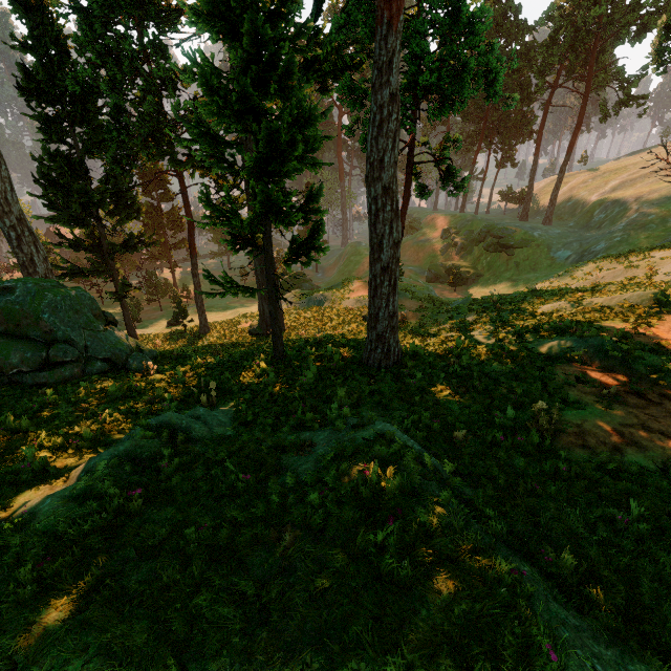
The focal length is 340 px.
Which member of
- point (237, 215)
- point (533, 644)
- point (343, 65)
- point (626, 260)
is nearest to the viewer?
point (533, 644)

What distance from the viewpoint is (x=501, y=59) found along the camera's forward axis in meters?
16.2

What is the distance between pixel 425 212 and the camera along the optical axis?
69.6 meters

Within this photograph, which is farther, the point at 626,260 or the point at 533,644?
the point at 626,260

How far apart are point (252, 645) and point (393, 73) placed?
35.3ft

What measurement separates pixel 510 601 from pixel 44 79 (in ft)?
113

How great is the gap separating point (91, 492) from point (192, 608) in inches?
102

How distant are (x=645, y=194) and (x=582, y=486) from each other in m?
51.9

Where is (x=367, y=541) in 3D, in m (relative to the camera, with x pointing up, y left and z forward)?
(-2.14, -0.33, 3.48)

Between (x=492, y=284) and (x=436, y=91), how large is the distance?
30328mm

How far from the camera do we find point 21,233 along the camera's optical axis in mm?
20062

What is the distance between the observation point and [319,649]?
2.66m

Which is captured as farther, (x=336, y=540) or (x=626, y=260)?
(x=626, y=260)

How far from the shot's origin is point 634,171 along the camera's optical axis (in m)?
49.4

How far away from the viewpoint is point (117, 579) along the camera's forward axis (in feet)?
11.8

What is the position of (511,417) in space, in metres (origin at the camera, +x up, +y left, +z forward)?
(-1.79, -3.81, 7.28)

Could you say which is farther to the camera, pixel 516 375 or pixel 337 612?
pixel 516 375

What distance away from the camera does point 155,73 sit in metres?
21.1

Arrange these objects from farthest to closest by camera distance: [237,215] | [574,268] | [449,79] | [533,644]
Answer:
[574,268], [449,79], [237,215], [533,644]

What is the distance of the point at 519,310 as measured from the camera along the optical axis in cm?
1622

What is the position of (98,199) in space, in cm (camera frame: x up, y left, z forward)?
(1007, 1762, 2489)

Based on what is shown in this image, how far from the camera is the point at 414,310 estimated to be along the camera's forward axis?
91.7 feet

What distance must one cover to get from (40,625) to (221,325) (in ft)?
105
